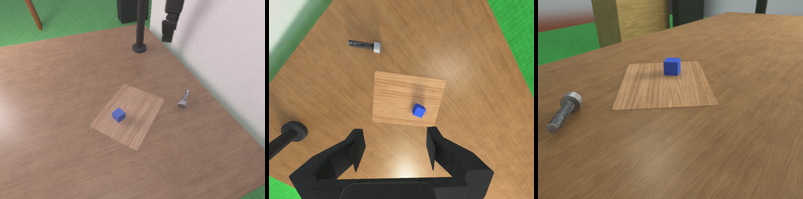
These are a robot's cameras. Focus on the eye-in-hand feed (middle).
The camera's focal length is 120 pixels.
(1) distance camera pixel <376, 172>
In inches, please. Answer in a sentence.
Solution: Pixel <376, 172> sits about 24 inches away.
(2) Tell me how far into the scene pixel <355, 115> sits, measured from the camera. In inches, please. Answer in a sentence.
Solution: That's 19 inches.
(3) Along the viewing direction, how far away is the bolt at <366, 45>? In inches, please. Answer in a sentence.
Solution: It's about 14 inches away.
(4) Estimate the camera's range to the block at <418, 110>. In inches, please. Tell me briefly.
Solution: 17 inches, roughly.
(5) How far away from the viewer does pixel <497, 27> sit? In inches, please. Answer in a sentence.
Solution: I'd say 15 inches.
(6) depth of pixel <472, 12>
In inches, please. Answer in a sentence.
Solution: It's 14 inches away.
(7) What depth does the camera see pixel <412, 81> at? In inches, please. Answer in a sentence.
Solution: It's 17 inches away.
